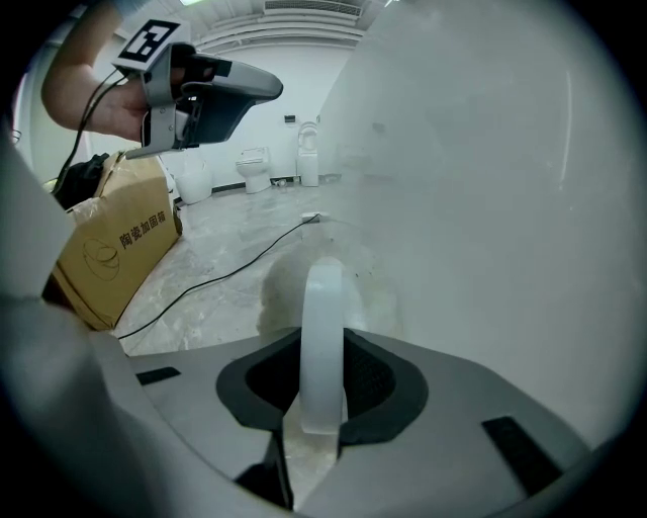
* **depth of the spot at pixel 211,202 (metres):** 1.64
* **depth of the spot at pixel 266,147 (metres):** 2.04
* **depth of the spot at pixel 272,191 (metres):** 1.90
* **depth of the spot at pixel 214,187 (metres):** 2.32
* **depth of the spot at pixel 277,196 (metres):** 1.65
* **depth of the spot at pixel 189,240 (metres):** 0.82
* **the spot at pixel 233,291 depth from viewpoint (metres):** 0.49
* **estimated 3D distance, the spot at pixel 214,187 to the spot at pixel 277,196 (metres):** 1.73
